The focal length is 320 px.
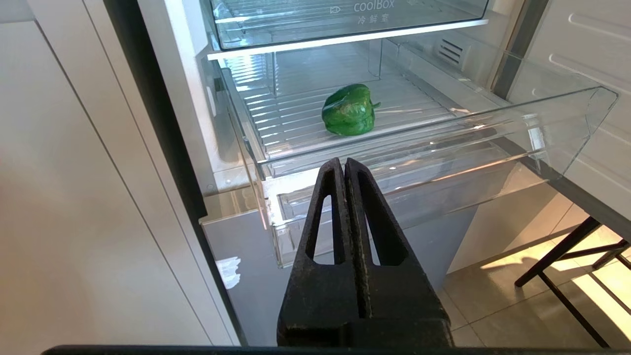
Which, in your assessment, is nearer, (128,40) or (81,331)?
(128,40)

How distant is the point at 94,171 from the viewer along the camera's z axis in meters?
0.476

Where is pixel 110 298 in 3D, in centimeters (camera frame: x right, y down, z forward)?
(-40.7, 24.2, 64.6)

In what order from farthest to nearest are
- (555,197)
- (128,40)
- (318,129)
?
(555,197), (318,129), (128,40)

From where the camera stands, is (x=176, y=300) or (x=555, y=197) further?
(x=555, y=197)

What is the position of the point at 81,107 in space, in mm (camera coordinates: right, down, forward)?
(-300, -91, 417)

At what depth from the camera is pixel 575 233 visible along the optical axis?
1022 millimetres

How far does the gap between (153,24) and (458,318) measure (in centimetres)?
126.1

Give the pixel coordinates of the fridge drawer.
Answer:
(567,123)

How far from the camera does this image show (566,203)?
3.871 feet

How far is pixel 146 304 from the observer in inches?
27.49

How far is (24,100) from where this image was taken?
0.391m

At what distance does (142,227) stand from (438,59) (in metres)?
0.675

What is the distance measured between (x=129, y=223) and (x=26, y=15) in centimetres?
32.7

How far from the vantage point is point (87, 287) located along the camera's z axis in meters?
0.607

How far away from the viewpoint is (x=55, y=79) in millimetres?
389

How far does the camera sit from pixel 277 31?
45.9 cm

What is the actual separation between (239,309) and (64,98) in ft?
1.605

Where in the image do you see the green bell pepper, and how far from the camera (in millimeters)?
[349, 109], 506 millimeters
